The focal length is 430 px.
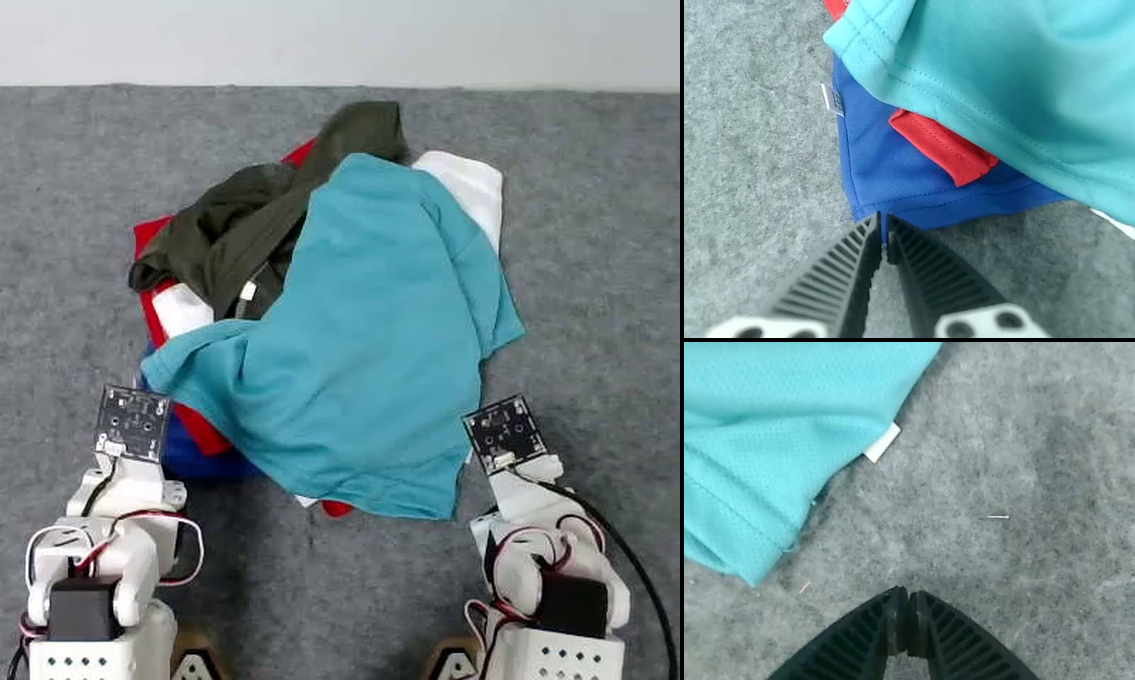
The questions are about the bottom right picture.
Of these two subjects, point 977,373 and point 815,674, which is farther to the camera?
point 977,373

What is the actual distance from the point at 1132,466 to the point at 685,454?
146 mm

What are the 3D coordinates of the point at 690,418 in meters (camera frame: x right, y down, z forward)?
(-0.063, -0.027, 0.128)

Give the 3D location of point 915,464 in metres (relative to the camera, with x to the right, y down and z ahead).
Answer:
(0.002, -0.015, 0.137)

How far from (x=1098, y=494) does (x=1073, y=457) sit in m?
0.016

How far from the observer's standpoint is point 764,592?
129 millimetres

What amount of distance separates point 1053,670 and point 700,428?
0.135 meters

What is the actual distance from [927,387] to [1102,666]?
0.369 feet

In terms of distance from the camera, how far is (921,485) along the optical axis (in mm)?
139

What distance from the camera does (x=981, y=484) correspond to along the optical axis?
14.1 centimetres

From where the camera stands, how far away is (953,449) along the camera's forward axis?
14.0cm

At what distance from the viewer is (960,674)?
93 millimetres

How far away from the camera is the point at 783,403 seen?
0.130 meters

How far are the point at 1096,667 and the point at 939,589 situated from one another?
2.48 inches

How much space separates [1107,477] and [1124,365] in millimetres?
41

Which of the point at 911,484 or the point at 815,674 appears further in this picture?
the point at 911,484

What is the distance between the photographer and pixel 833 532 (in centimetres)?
13.2

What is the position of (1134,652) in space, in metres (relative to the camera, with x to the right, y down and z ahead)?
(0.080, 0.050, 0.146)

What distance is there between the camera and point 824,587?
13.1 centimetres

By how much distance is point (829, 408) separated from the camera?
0.133 m

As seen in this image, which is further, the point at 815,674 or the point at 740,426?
the point at 740,426
